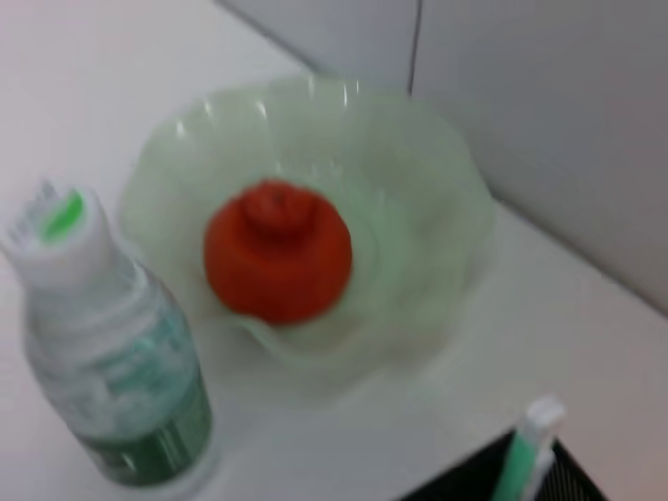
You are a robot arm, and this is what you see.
Can you tell how far the surface at (18,395) is from the camera (m)?
=> 0.353
distance from camera to the surface at (396,99) (m)?
=> 0.429
Let me know the depth of the surface at (26,244). (Unit: m)
=> 0.192
Which one is less deep in the scene, the surface at (413,129) or the surface at (197,26)?
=> surface at (413,129)
how far apart the surface at (18,395) and the surface at (413,129)
(Unit: m)
=> 0.285
